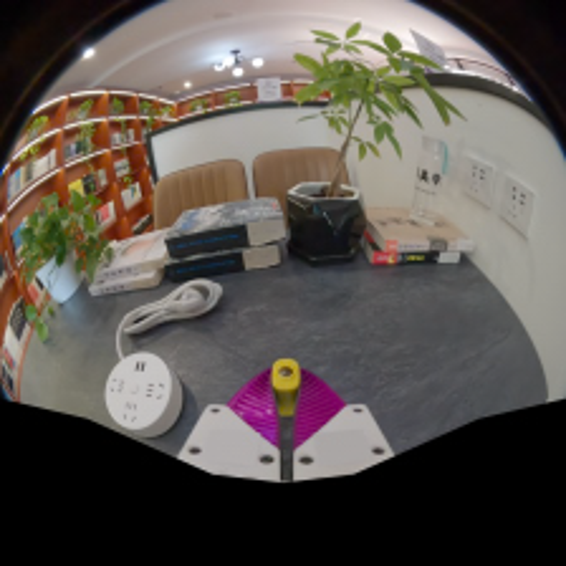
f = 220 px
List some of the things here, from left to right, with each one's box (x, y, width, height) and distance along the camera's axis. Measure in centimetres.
white book: [88, 268, 76, 28], 35.7 cm
white book: [93, 230, 76, 50], 38.2 cm
round white power strip: [106, 351, 76, 86], 16.9 cm
white book: [121, 182, 21, 28], 220.0 cm
brown leather chair: [154, 159, 94, 71], 76.1 cm
thick black book: [164, 197, 122, 61], 33.3 cm
thick black book: [164, 243, 116, 40], 36.6 cm
potted plant: [190, 99, 20, 15], 307.6 cm
brown leather chair: [253, 147, 96, 73], 82.7 cm
beige book: [366, 207, 109, 46], 36.2 cm

